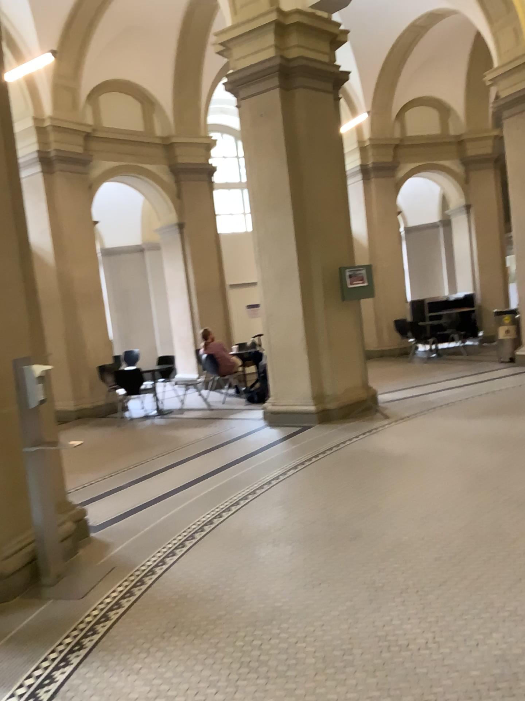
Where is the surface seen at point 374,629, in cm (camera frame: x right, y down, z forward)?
(49, 124, 258)

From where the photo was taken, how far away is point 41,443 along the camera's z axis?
3682 millimetres

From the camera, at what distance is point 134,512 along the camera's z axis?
4.49 m

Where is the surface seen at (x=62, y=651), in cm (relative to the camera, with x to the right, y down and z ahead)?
(-93, 140, 270)

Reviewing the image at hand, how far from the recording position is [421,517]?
3.77m

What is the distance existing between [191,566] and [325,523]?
94 cm

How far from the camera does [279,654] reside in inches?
97.8

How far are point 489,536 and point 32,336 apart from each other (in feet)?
10.2

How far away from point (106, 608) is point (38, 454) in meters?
0.96

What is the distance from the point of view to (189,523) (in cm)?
414

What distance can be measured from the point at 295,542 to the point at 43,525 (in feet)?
4.93

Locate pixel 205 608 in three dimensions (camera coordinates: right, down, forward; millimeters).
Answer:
(-295, 1305, 2947)

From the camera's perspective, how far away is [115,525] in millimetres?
4254

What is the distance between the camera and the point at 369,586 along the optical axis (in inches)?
117

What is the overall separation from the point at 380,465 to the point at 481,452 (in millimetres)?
877

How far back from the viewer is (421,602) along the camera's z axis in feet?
9.06

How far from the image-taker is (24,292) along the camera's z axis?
3.82 meters
